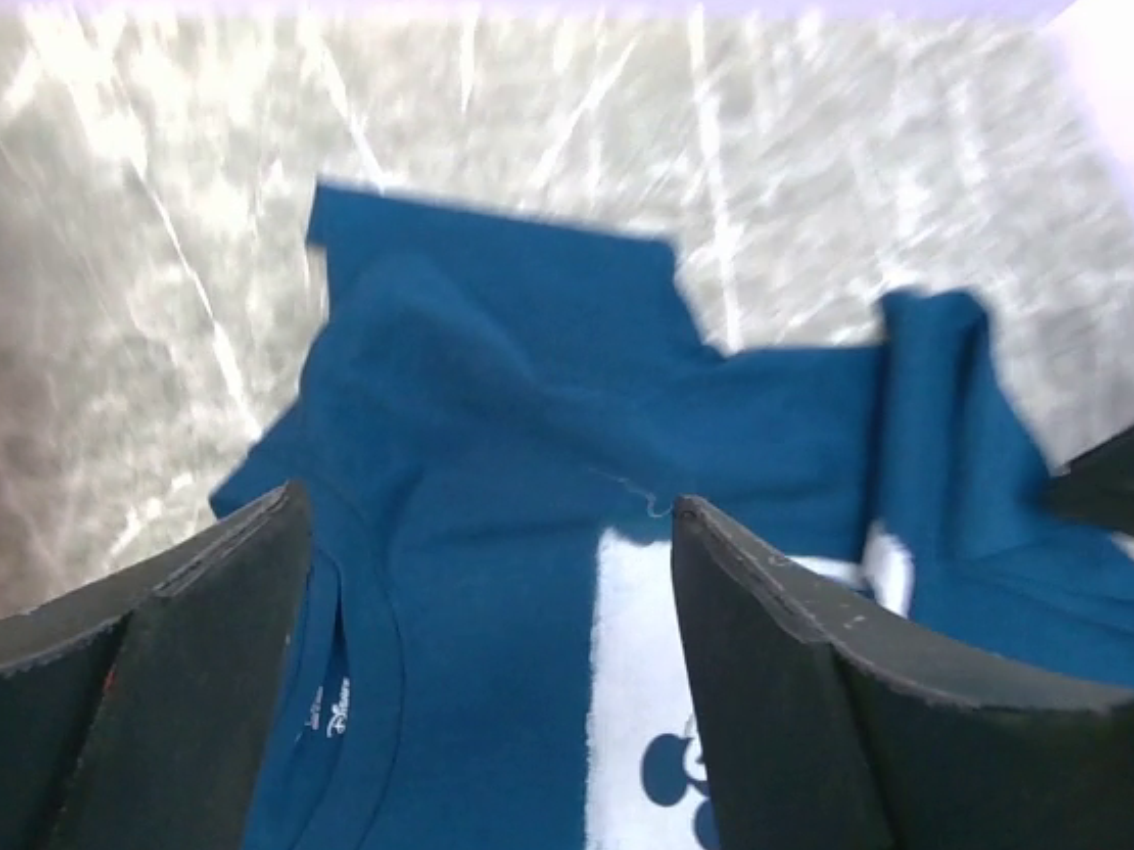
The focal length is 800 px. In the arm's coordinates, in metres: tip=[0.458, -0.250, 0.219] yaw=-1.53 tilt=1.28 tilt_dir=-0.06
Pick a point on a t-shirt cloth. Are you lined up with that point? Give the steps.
T-shirt cloth: at (515, 395)
Spot straight below the gripper: (348, 628)
Gap right in the picture ~ 0.061 m
Gap up in the picture ~ 0.103 m
Picture right, in the arm's axes = (cos(yaw), sin(yaw)) = (cos(-1.53), sin(-1.53)) = (0.041, -0.999)
Picture up, in the arm's axes = (-sin(yaw), cos(yaw)) = (0.999, 0.041)
Move = gap right * picture right + gap up * picture up = 0.061 * (0.041, -0.999) + 0.103 * (0.999, 0.041) = (0.105, -0.057) m
New position = tip + move = (0.458, -0.250) + (0.105, -0.057) = (0.563, -0.307) m
Length of the move = sqrt(0.105**2 + (-0.057)**2) = 0.119 m
Lined up (within 0.02 m)? 0.119 >= 0.02, so no
